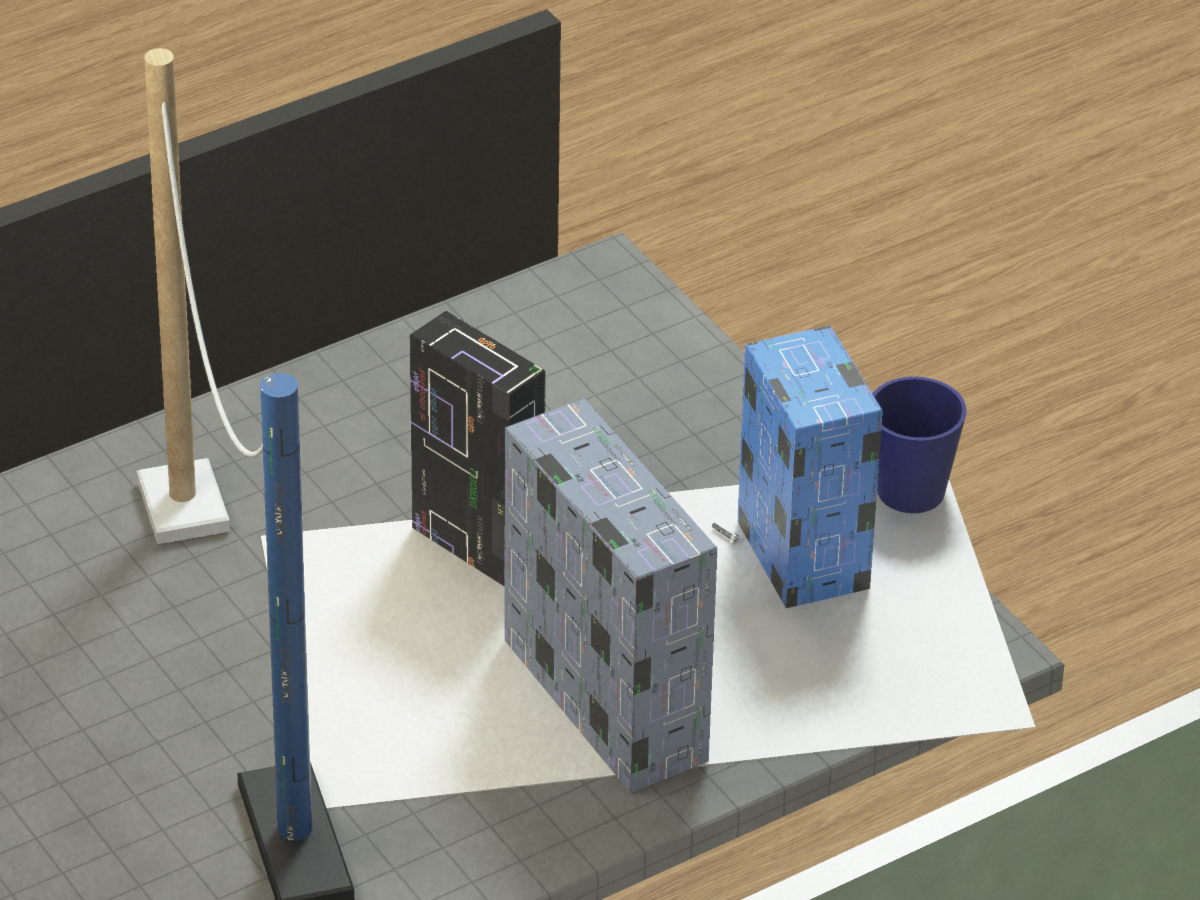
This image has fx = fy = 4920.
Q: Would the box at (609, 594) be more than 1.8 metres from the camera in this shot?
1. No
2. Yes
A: 2
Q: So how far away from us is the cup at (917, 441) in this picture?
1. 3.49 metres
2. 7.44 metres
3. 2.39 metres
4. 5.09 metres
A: 1
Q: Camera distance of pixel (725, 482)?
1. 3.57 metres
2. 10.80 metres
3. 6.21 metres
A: 1
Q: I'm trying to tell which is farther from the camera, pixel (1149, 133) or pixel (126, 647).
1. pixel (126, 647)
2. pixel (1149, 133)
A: 2
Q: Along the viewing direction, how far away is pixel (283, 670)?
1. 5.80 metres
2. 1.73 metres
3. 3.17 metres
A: 3
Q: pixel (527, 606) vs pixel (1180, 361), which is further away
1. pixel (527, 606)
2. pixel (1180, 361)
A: 2
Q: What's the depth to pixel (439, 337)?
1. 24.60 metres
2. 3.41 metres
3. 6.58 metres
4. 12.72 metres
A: 2
